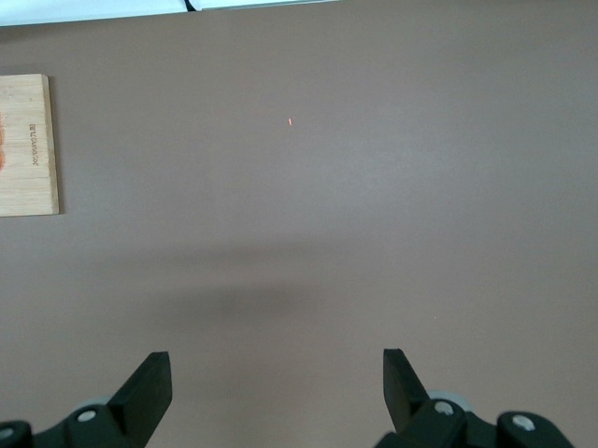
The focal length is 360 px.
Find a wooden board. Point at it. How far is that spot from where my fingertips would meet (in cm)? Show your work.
Where the fingertips would meet: at (277, 357), depth: about 16.4 cm
Wooden board: at (28, 167), depth: about 61.3 cm
Ahead = object depth - fingertip depth = 61.3 - 16.4 = 44.9 cm
Right of the fingertips: about -45.7 cm
Down from the fingertips: about -15.9 cm
Distance = sqrt(ahead^2 + right^2 + down^2) = sqrt(44.9^2 + (-45.7)^2 + (-15.9)^2) = 66.0 cm
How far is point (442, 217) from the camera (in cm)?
60.3
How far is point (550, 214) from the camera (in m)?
0.594
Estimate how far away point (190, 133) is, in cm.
61.5
